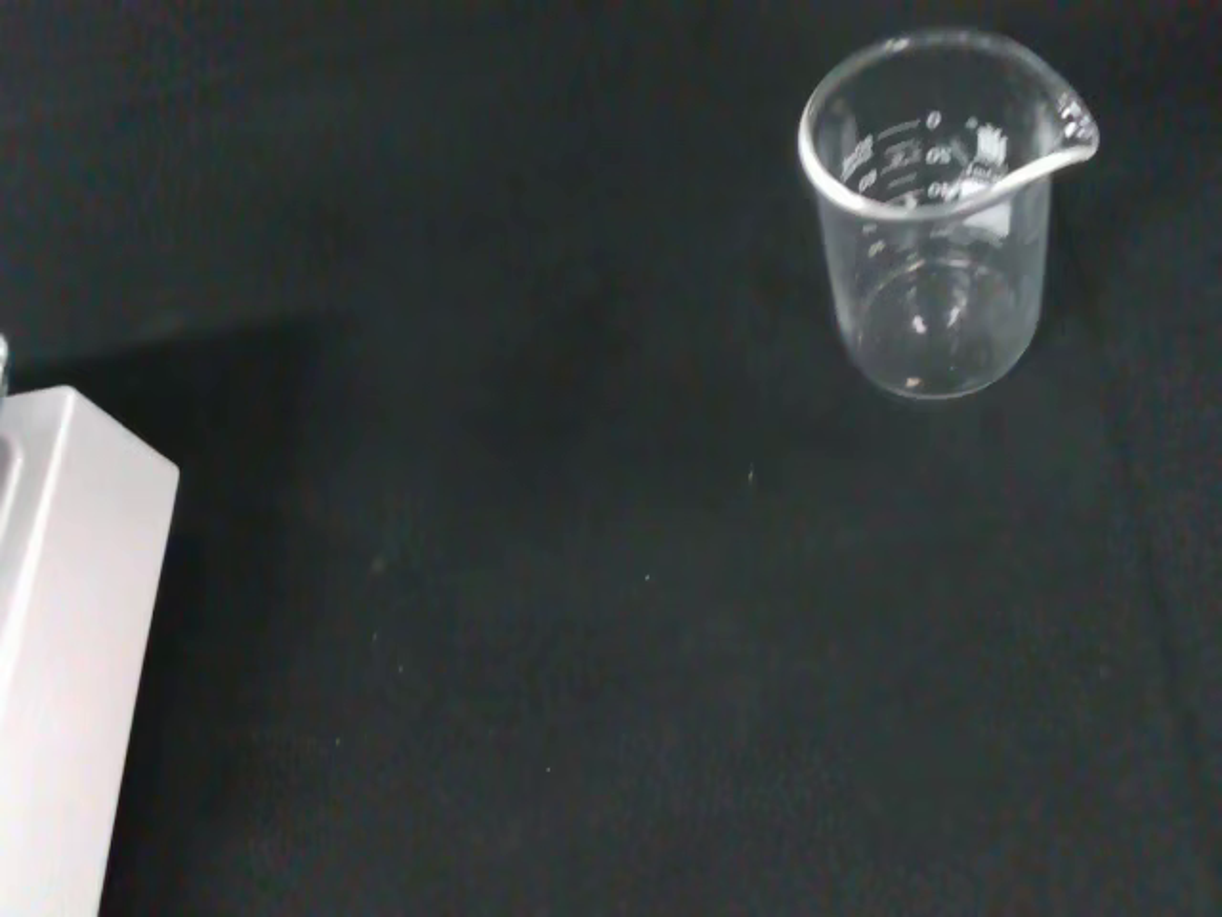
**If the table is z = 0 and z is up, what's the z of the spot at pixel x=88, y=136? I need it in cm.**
0.0

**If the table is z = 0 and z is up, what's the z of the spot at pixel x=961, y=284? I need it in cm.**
4.2

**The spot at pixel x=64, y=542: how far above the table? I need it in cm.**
4.5

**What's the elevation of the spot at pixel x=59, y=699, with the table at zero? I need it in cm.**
3.4

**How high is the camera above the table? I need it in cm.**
26.7

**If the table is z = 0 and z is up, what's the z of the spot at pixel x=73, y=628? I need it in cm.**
3.5

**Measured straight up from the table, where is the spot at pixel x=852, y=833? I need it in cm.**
0.0

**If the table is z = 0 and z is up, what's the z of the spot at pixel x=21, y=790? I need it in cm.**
4.0

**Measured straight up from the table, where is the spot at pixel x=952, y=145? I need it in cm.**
4.7

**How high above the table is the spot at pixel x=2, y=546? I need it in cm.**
6.2

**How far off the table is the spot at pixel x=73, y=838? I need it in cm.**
1.9

